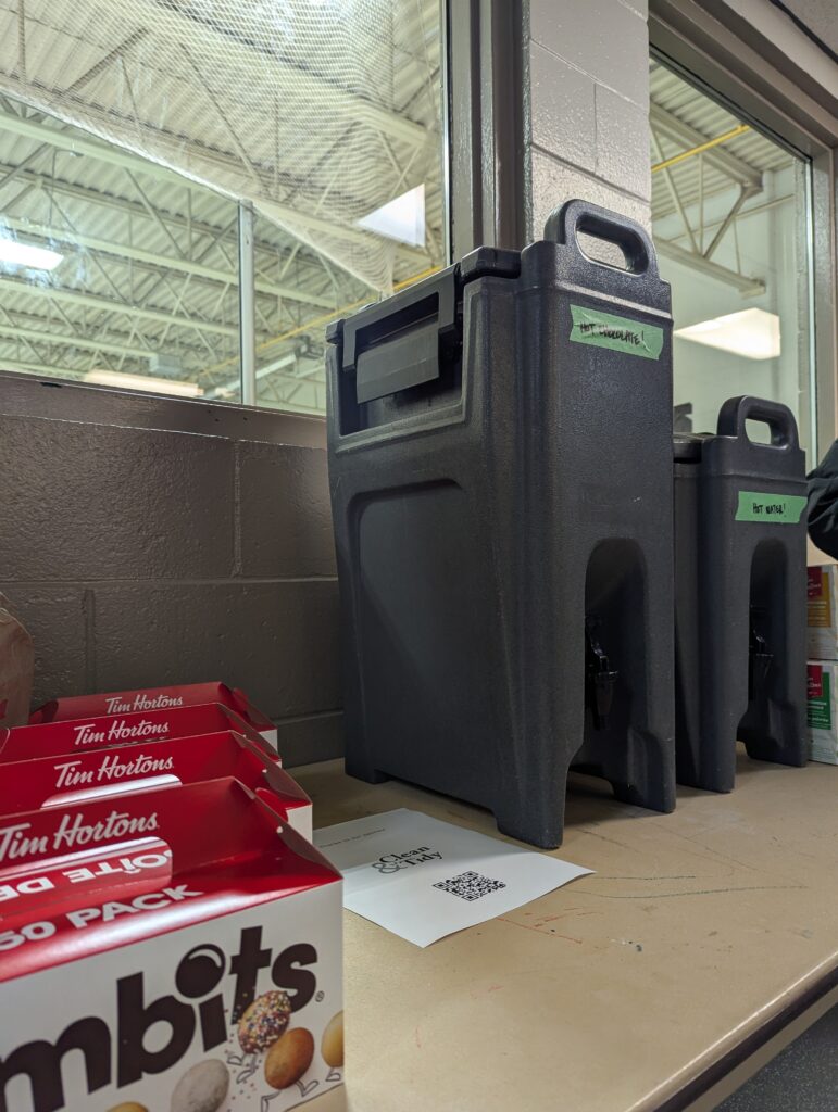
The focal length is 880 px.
distance from the white paper sheet near <434, 873> to the tall insulated drink dispenser near <511, 525>	12.2 inches
the tall insulated drink dispenser near <511, 525> length	23.9 inches
